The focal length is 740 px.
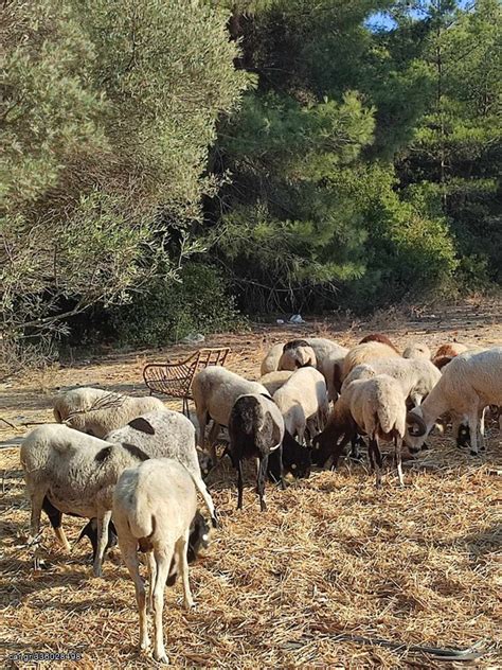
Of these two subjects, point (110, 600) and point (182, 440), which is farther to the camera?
point (182, 440)

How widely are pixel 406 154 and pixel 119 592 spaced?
2071 cm

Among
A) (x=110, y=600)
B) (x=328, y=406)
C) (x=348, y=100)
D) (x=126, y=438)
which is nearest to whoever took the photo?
(x=110, y=600)

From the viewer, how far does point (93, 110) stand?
7.18 meters

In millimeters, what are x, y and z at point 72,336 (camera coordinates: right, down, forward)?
(-3988, 35, 16469)

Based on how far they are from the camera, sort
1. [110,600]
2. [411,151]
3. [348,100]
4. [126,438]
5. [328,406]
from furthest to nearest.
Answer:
1. [411,151]
2. [348,100]
3. [328,406]
4. [126,438]
5. [110,600]

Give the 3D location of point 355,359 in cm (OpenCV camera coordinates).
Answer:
(119, 28, 838)

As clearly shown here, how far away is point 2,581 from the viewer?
4.75 m

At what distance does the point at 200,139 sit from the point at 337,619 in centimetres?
697

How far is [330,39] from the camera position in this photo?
17641 mm

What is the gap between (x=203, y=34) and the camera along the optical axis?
8.62m

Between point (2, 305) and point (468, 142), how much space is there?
20627mm

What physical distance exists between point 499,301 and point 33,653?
19.1m

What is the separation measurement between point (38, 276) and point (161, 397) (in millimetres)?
3538

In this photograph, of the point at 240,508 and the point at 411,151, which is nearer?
the point at 240,508

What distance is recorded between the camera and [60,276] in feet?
22.2

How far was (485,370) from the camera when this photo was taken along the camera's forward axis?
23.6 ft

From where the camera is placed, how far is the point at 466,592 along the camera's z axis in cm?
437

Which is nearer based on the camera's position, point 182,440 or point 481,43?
point 182,440

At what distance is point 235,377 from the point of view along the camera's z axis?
7.10m

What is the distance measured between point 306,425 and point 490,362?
1.93m

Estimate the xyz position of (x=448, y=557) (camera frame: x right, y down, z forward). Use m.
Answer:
(1.30, 1.46, 4.86)

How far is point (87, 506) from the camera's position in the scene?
482 cm
